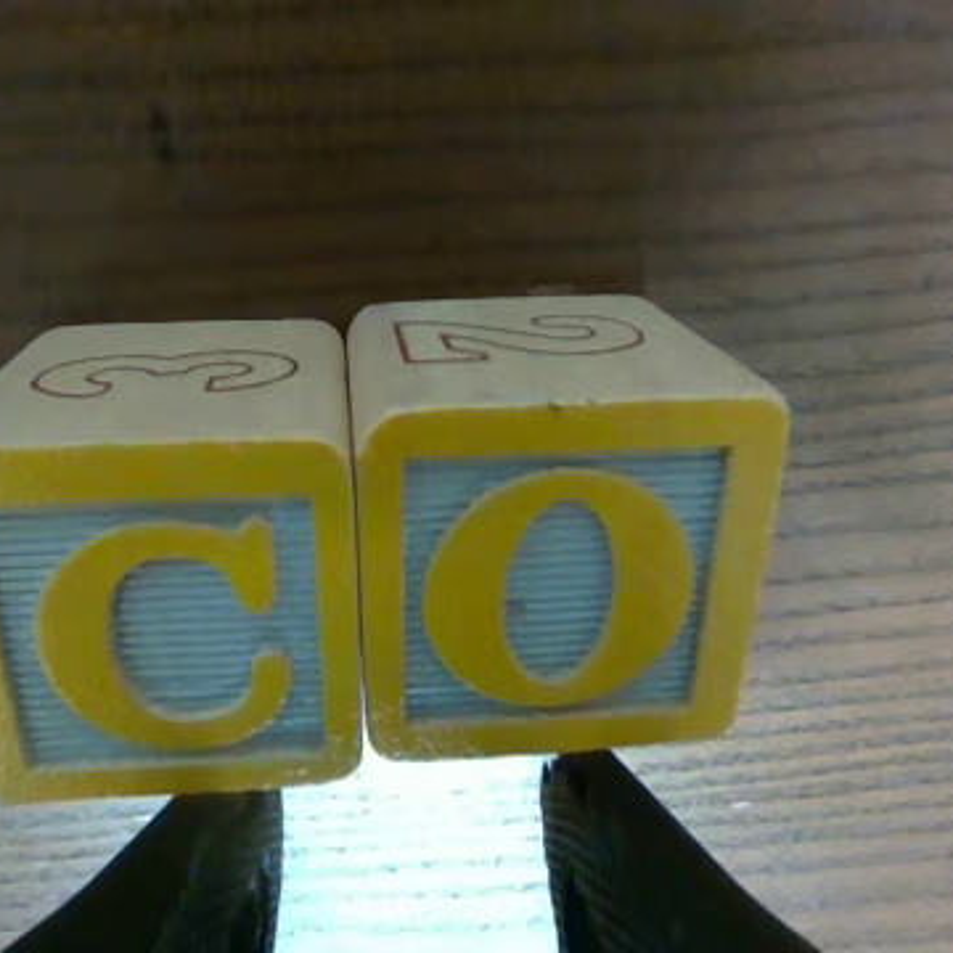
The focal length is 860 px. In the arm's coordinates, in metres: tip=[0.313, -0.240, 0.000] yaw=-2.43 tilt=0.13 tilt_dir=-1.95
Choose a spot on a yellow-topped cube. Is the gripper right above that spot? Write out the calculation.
Yellow-topped cube: at (573, 438)
Where the gripper would land: (388, 727)
Offset right in the image ≈ 0.010 m
Offset up in the image ≈ 0.048 m
Image right, in the arm's axes = (cos(yaw), sin(yaw)) = (cos(-2.43), sin(-2.43)) = (-0.757, -0.653)
Image up, in the arm's axes = (-sin(yaw), cos(yaw)) = (0.653, -0.757)
Move = offset right × image right + offset up × image up = 0.010 × (-0.757, -0.653) + 0.048 × (0.653, -0.757) = (0.024, -0.043) m
Target = tip + move = (0.313, -0.240) + (0.024, -0.043) = (0.337, -0.283) m
Distance to move = √(0.024² + (-0.043)²) = 0.049 m
Lined up (within 0.02 m)? 0.049 ≥ 0.02, so no
